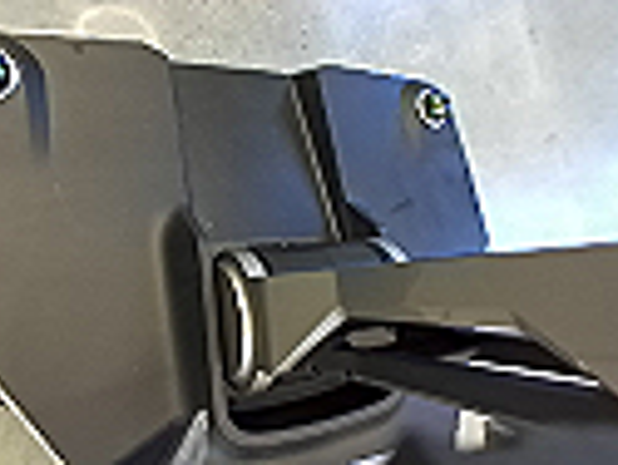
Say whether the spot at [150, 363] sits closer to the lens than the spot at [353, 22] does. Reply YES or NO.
YES
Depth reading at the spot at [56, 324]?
35.7 centimetres
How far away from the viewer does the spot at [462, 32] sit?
115.9 centimetres
